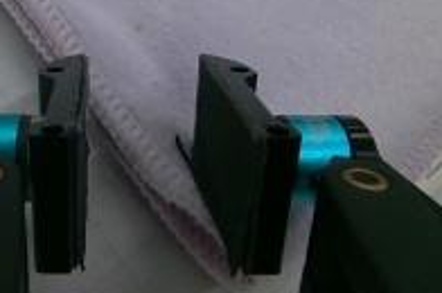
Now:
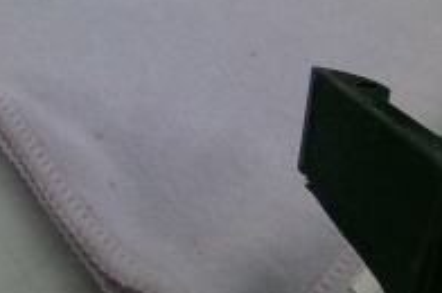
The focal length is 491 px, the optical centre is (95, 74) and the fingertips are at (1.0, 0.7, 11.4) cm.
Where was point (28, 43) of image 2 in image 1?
out of view
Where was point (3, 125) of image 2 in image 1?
[31, 11]
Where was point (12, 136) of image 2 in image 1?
[42, 24]
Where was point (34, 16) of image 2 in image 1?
out of view
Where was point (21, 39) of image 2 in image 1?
out of view
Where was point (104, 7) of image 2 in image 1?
out of view
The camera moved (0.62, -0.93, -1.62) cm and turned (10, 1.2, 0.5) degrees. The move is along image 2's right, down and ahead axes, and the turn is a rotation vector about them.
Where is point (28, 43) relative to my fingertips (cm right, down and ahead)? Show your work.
Same point in image 1: out of view, so can't triangulate
Estimated depth ~ 16.2 cm
Right of the camera = (x - centre x) * depth / focal length = (28 - 95) * 16.2 / 491 = -2.2 cm
Down from the camera = (y - centre y) * depth / focal length = (43 - 74) * 16.2 / 491 = -1.0 cm
From the fingertips = (right, down, depth) - fingertips = (-2.2, -1.0, 16.2) - (1.0, 0.7, 11.4) = (-3.2, -1.7, 4.8) cm
If I closed now, would that point be between the fingertips? no
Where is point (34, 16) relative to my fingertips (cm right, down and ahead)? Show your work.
Same point in image 1: out of view, so can't triangulate
Estimated depth ~ 16.9 cm
Right of the camera = (x - centre x) * depth / focal length = (34 - 95) * 16.9 / 491 = -2.1 cm
Down from the camera = (y - centre y) * depth / focal length = (16 - 74) * 16.9 / 491 = -2.0 cm
From the fingertips = (right, down, depth) - fingertips = (-2.1, -2.0, 16.9) - (1.0, 0.7, 11.4) = (-3.1, -2.7, 5.5) cm
If I closed now, would that point be between the fingertips? no
